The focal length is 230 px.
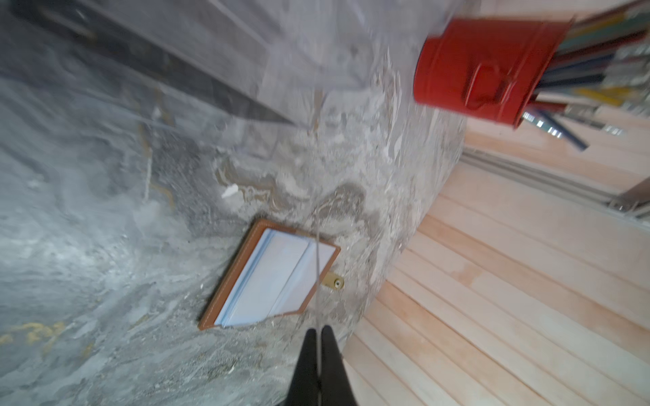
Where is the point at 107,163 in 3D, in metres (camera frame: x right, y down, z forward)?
(-0.101, -0.021, 0.109)

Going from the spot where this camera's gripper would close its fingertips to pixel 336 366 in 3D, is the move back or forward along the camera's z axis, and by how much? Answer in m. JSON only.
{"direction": "back", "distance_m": 0.024}

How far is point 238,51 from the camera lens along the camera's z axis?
0.126 metres

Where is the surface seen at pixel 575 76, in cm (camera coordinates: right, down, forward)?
(20.9, -10.1, 18.4)

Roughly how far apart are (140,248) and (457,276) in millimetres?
762

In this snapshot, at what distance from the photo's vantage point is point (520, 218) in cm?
63.2

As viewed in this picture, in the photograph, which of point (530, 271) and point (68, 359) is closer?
point (68, 359)

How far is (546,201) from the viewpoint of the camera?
2.017ft

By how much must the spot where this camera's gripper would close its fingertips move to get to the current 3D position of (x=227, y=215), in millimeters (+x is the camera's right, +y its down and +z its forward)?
(-68, -47, 77)

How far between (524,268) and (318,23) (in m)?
0.759

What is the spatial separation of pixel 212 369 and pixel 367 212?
27.4cm

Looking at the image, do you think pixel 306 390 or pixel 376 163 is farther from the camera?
pixel 376 163

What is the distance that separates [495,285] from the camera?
62.6cm

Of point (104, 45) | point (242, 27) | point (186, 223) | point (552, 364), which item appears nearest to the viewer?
point (104, 45)

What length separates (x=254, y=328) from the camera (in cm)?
27.0

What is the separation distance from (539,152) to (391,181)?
47.7 cm

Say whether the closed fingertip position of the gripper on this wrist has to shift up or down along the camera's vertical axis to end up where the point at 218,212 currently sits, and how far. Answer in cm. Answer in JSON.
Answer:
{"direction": "up", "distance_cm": 4.9}

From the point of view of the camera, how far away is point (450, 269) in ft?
2.242

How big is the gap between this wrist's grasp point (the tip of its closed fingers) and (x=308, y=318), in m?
0.311

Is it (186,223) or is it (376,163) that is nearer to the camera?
(186,223)

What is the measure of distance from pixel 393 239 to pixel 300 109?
434 mm

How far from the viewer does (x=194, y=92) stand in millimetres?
120

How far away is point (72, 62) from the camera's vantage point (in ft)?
0.287

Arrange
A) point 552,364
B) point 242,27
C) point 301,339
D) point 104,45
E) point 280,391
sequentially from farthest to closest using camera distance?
point 552,364 → point 280,391 → point 301,339 → point 242,27 → point 104,45

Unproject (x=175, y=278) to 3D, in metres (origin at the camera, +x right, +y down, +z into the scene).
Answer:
(-0.102, 0.046, 0.163)

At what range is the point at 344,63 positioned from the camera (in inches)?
7.41

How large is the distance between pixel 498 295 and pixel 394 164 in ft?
1.765
